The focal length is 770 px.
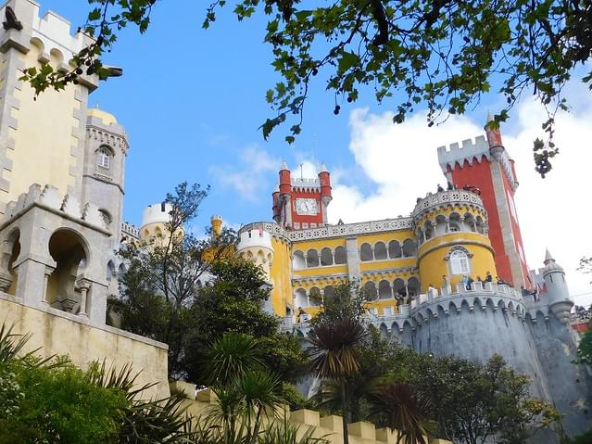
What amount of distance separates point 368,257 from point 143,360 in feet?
159

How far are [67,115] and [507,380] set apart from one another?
26.9 m

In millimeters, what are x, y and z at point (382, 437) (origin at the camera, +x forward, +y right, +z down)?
(25641, 2875, 7203)

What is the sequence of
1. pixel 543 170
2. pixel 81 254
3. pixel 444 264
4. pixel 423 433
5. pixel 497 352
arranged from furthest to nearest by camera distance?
pixel 444 264 → pixel 497 352 → pixel 423 433 → pixel 81 254 → pixel 543 170

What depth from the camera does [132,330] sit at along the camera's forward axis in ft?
85.0

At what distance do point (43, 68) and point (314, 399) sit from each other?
20806 millimetres

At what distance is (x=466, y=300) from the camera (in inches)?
1941

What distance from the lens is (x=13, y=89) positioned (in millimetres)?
18844

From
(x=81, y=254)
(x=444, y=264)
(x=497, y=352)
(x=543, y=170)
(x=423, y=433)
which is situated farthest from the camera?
(x=444, y=264)

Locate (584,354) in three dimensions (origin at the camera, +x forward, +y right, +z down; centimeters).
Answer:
(4725, 1772, 815)

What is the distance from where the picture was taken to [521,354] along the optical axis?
47.6 meters

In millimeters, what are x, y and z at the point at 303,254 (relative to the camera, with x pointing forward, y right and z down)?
(64688, 624, 2730)

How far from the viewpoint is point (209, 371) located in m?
21.0

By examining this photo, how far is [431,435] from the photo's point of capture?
92.1 feet

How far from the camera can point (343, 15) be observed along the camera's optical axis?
10.1 m

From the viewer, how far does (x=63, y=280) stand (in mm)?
18500

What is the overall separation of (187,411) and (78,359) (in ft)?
15.5

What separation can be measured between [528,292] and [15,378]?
1879 inches

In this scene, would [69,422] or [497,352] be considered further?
[497,352]

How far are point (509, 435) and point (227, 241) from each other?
16.7 m

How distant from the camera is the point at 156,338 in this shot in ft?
84.2

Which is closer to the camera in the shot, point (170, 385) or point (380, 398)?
point (170, 385)

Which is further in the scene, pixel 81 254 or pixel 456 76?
pixel 81 254
